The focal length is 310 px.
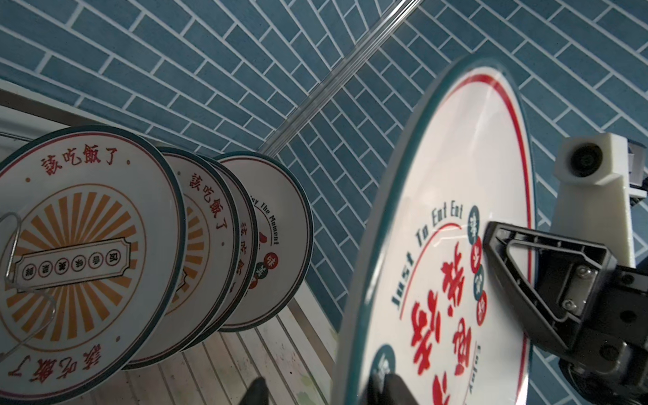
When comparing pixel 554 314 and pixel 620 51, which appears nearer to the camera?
pixel 554 314

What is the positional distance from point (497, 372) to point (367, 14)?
2.447 feet

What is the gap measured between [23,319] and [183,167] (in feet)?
0.51

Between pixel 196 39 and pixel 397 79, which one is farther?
pixel 397 79

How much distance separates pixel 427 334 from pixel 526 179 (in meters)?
0.12

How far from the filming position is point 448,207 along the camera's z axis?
13.2 centimetres

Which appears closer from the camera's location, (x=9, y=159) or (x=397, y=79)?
(x=9, y=159)

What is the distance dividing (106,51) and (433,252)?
57.0 centimetres

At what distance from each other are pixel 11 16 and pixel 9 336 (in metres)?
0.39

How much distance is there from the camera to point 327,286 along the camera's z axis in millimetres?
770

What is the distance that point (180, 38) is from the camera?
20.85 inches

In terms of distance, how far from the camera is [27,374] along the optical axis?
19.9cm

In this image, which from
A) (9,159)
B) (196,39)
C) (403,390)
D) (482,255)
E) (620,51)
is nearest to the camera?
(403,390)

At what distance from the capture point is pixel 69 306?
8.50 inches

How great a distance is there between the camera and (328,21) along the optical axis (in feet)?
2.25

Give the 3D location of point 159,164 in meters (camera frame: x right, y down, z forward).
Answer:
(-0.121, -0.025, 0.229)

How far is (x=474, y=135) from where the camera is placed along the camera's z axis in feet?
0.45

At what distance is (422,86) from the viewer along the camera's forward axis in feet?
2.42

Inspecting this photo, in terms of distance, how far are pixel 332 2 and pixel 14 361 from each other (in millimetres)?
700

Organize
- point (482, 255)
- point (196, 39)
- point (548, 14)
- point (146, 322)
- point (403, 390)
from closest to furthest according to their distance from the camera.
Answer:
1. point (403, 390)
2. point (482, 255)
3. point (146, 322)
4. point (196, 39)
5. point (548, 14)

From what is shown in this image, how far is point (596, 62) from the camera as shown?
603mm

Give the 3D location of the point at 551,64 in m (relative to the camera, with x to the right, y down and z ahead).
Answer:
(0.460, -0.259, 0.633)

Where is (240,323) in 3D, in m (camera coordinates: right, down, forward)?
(-0.090, 0.123, 0.335)
